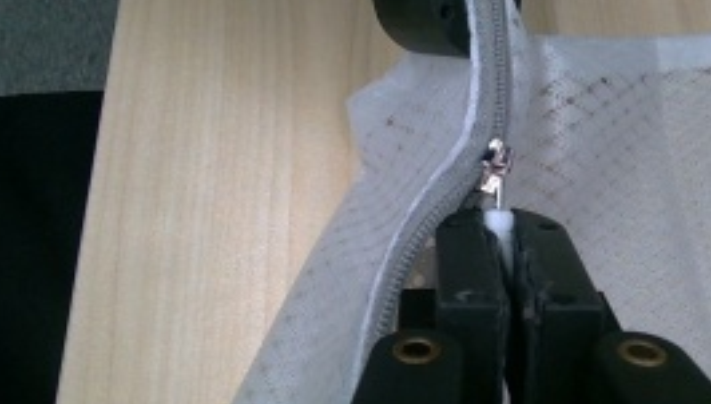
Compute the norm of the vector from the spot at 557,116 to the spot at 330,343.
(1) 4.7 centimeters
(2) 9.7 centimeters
2
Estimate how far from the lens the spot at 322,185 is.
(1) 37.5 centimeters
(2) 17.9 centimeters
2
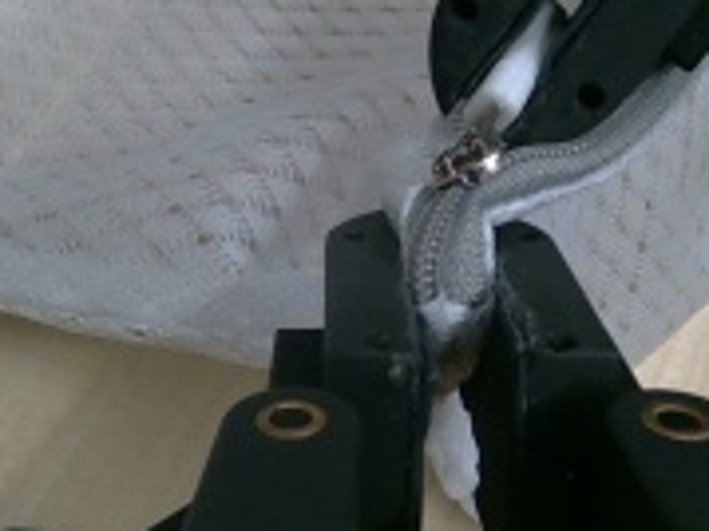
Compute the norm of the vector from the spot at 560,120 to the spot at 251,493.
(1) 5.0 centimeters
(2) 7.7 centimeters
1
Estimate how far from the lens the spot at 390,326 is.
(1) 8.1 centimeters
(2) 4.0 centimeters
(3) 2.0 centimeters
1
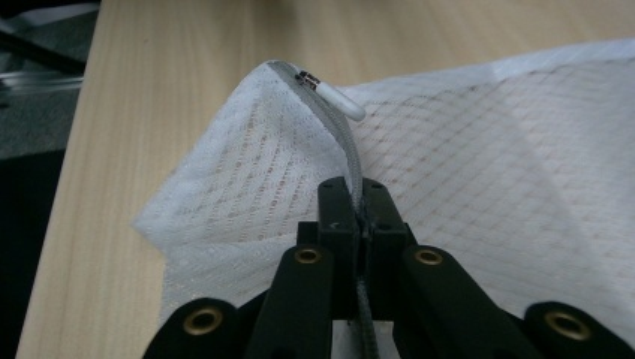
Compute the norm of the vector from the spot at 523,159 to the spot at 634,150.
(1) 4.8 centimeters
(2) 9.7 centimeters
1
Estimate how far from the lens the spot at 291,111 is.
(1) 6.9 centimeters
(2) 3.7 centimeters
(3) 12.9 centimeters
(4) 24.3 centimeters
3
